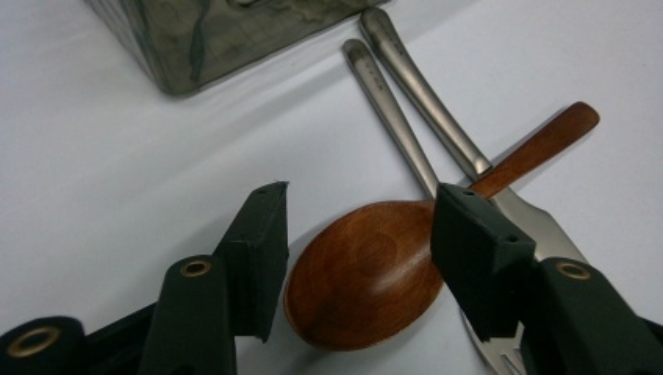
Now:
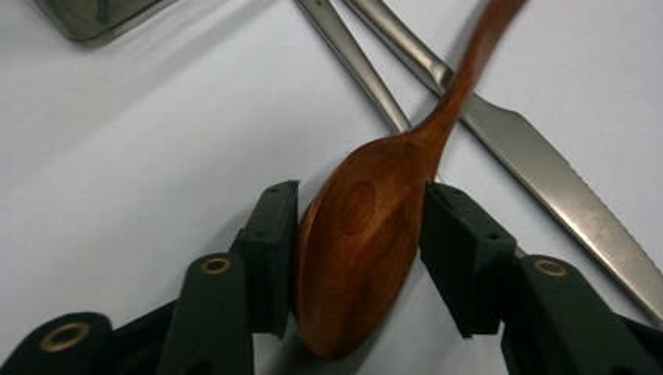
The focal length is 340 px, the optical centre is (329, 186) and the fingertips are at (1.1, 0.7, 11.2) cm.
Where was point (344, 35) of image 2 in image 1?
[398, 116]
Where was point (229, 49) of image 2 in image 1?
[296, 116]
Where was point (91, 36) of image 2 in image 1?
[182, 91]
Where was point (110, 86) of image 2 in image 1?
[189, 136]
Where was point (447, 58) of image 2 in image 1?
[493, 158]
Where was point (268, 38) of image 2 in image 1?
[331, 111]
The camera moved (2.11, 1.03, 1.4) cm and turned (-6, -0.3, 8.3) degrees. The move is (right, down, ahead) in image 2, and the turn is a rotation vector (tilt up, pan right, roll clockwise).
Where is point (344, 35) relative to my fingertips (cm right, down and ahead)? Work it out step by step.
In image 1: (398, 116)
Lens distortion: small
Corrected for the turn = (398, 116) rotated by (6, 0.3, -8.3) degrees = (388, 68)
Disparity in x = 388 - 344 = 44 px
Pixels from centre = 388 - 329 = 59 px
Depth = (focal length × move right - pixels from centre × move ahead) / disparity = (340 × 2.11 - 59 × 1.4) / 44 = (717.4 - 82.6) / 44 = 634.8 / 44 = 14.4 cm
Right of the camera = (x - centre x) × depth / focal length = (344 - 329) × 14.4 / 340 = 0.6 cm
Down from the camera = (y - centre y) × depth / focal length = (35 - 186) × 14.4 / 340 = -6.4 cm
From the fingertips = (right, down, depth) - fingertips = (0.6, -6.4, 14.4) - (1.1, 0.7, 11.2) = (-0.5, -7.1, 3.2) cm
Is that point where the fingertips would close? no
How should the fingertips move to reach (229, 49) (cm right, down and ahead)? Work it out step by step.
In image 1: (296, 116)
Lens distortion: small
Corrected for the turn = (296, 116) rotated by (6, 0.3, -8.3) degrees = (284, 84)
Disparity in x = 284 - 229 = 55 px
Pixels from centre = 284 - 329 = -45 px
Depth = (focal length × move right - pixels from centre × move ahead) / disparity = (340 × 2.11 - (-45) × 1.4) / 55 = (717.4 - (-63)) / 55 = 780.4 / 55 = 14.2 cm
Right of the camera = (x - centre x) × depth / focal length = (229 - 329) × 14.2 / 340 = -4.2 cm
Down from the camera = (y - centre y) × depth / focal length = (49 - 186) × 14.2 / 340 = -5.7 cm
From the fingertips = (right, down, depth) - fingertips = (-4.2, -5.7, 14.2) - (1.1, 0.7, 11.2) = (-5.3, -6.4, 3.0) cm
Is that point where the fingertips would close? no
